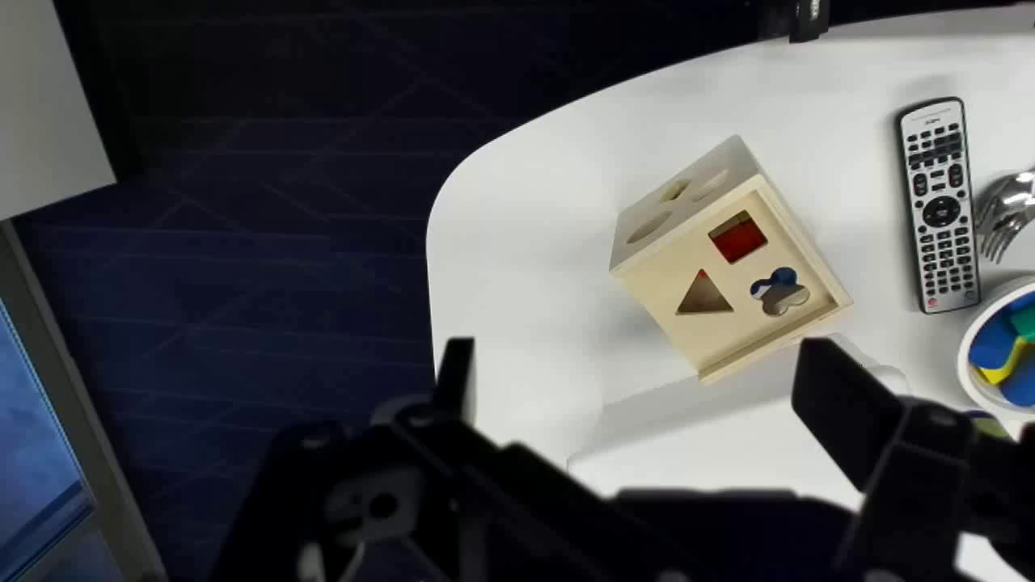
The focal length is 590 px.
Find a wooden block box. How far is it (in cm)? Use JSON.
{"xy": [716, 261], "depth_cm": 48.9}
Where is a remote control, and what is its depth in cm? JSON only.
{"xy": [932, 124], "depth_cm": 51.2}
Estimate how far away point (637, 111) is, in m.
0.576
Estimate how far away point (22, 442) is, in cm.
213.2
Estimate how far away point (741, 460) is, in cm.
58.6
